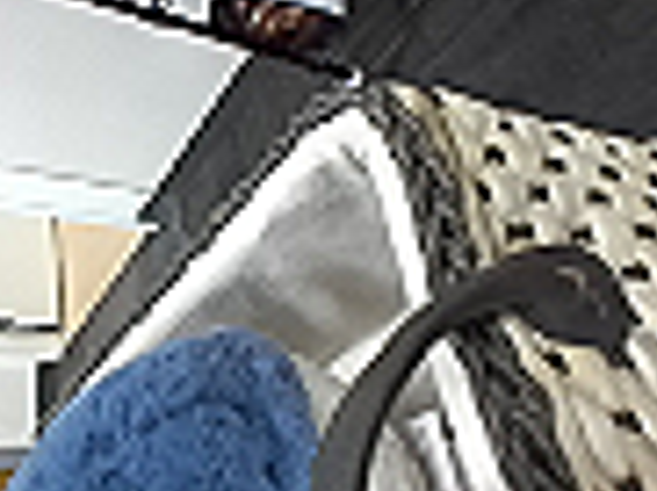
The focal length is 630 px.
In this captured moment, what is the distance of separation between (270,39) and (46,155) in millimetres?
1027

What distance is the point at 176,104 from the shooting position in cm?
194.8

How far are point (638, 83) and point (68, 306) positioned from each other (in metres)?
3.072

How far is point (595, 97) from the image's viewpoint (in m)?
1.121

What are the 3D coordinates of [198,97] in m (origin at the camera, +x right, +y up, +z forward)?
(-0.411, 0.468, 1.956)

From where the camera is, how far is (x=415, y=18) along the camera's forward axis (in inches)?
57.75

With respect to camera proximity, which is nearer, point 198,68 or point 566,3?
point 566,3

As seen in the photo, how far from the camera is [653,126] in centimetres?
104.2

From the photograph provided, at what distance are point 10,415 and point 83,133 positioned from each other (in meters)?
1.930

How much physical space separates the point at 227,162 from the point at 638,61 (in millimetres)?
1282

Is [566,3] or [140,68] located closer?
[566,3]

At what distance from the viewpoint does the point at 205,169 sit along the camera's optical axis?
2.170 meters

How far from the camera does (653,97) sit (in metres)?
1.050

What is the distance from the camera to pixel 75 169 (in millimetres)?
2026

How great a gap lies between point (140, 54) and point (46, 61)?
0.260 meters

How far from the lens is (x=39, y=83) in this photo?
1.690 m

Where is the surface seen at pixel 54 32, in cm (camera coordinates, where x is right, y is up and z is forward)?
(-72.0, 56.4, 157.5)

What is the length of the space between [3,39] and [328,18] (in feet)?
2.903

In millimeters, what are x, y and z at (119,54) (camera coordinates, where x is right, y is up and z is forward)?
(-587, 540, 1709)

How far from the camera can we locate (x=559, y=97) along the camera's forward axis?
117.4 centimetres
